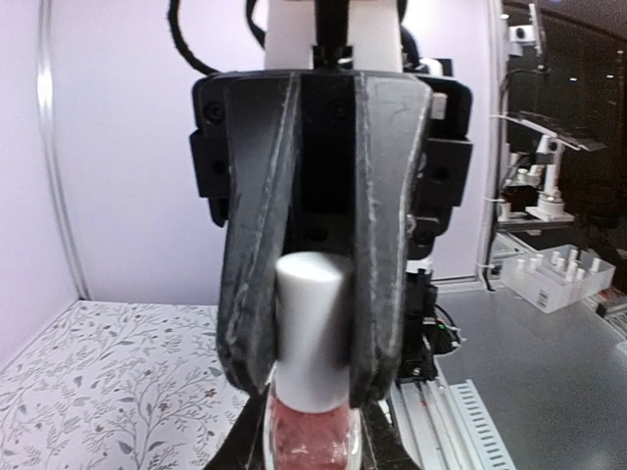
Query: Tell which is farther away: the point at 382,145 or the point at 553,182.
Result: the point at 553,182
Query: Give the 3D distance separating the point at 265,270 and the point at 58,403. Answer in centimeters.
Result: about 57.6 cm
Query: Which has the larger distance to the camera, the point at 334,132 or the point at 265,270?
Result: the point at 334,132
